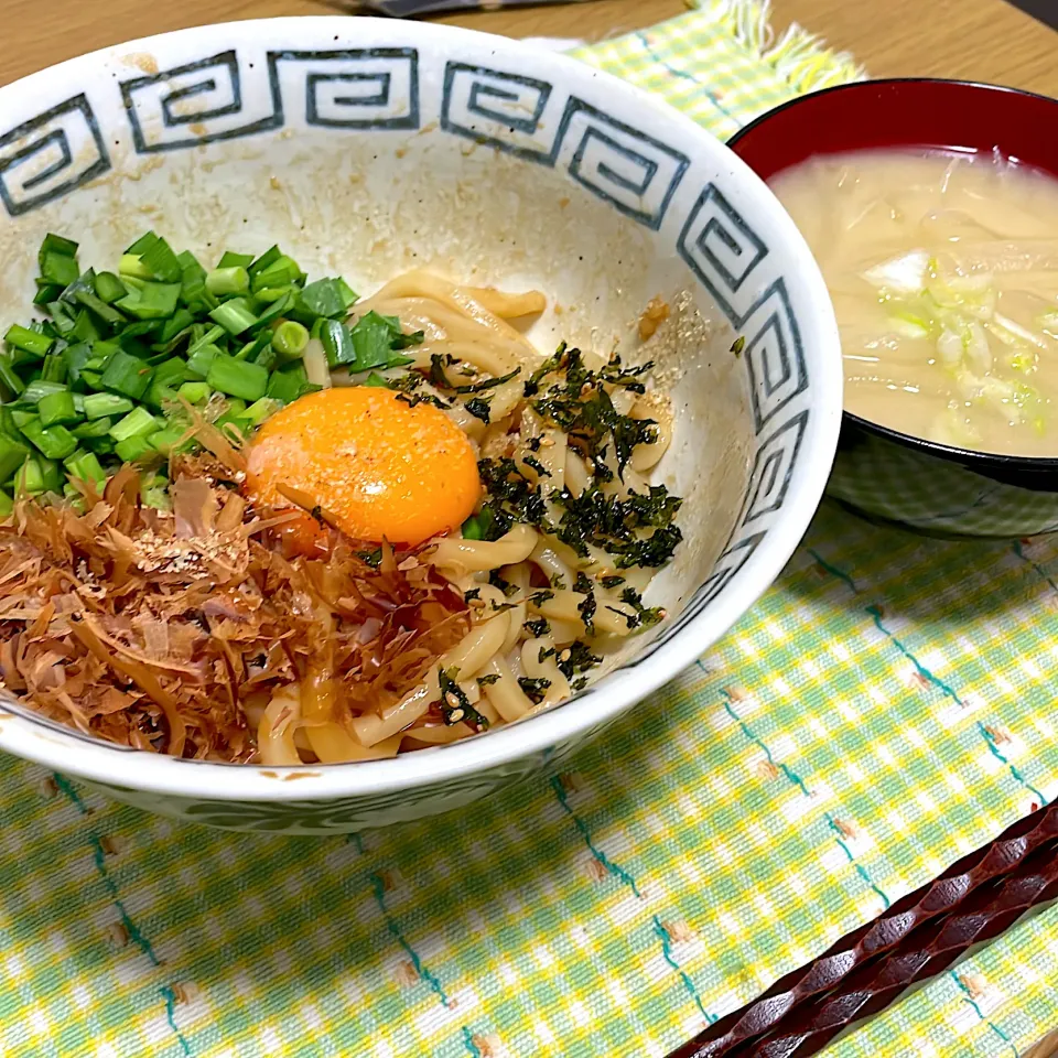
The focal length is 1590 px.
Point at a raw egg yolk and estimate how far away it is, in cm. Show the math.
Location: (367, 463)
Edge pixels: (252, 441), (479, 487)
Span in the image = sqrt((479 - 252)**2 + (487 - 441)**2) = 232 px
Actual span ~ 4.1 cm
Distance = focal length * actual span / span in the image = 1590 * 4.1 / 232 = 28.1 cm
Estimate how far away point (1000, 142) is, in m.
0.340
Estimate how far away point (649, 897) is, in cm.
25.9
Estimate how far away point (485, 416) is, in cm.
29.5
